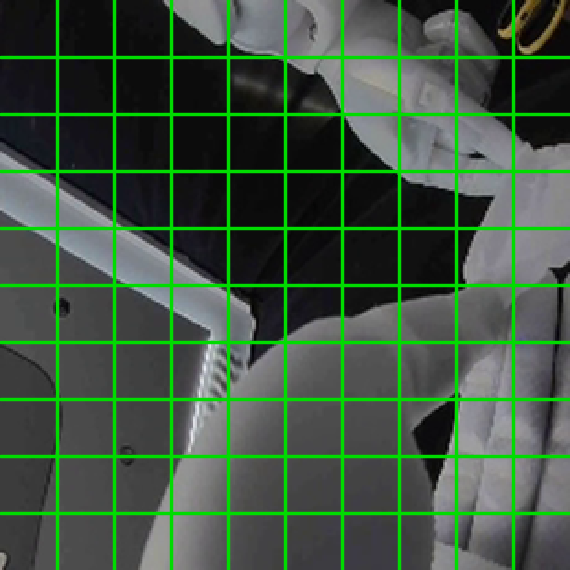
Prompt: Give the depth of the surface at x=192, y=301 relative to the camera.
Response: Approximately 1.58 m.

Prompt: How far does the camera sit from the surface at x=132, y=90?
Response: Approximately 1.12 m.

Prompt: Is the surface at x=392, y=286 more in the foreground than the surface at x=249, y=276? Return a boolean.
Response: True

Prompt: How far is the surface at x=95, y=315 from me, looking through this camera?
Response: Approximately 1.42 m.

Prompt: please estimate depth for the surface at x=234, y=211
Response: Approximately 1.36 m.

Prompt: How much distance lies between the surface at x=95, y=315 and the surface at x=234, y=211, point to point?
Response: Approximately 0.70 m.

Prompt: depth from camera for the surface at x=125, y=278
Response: Approximately 1.52 m.

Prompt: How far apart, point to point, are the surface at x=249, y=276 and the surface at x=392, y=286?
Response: Approximately 0.93 m.

